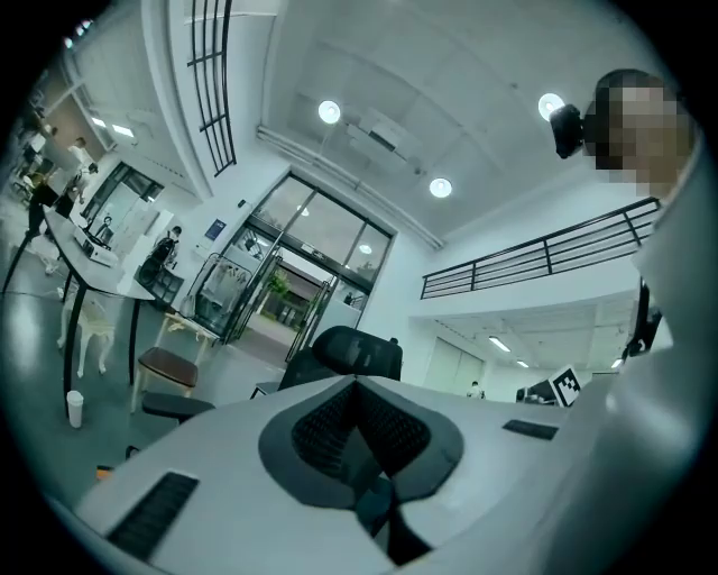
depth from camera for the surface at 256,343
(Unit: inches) Approx. 155.2 in.
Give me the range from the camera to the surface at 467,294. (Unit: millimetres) Approx. 3081 mm.
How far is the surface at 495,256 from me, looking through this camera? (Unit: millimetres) Approx. 2939 mm.
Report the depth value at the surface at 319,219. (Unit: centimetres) Approx. 417.9 cm.
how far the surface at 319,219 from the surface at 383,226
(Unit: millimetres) Approx. 1816 mm.
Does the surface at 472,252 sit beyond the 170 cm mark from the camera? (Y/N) Y.
